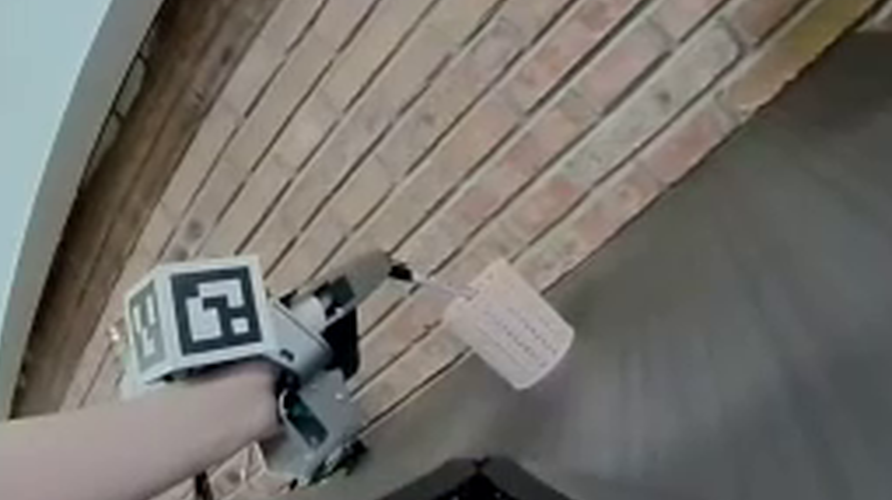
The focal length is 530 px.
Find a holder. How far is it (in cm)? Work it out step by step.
Pixel: (512, 326)
Edge pixels: (459, 339), (523, 279)
Apparent size = sqrt((523 - 459)**2 + (339 - 279)**2) = 88 px
Actual size ~ 8.3 cm
Depth = focal length * actual size / apparent size = 530 * 8.3 / 88 = 50.0 cm
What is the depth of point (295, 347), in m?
0.322
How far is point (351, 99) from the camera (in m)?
0.677
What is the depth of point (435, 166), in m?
0.676
